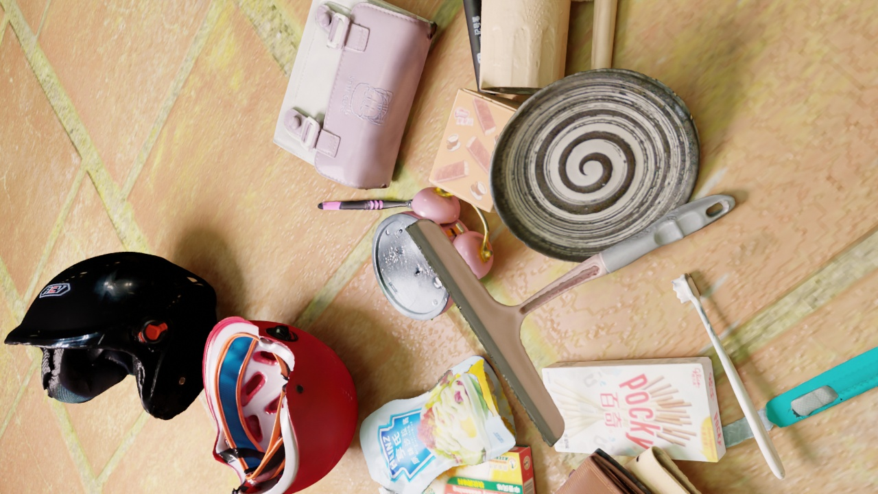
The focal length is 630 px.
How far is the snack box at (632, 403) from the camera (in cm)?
58.3
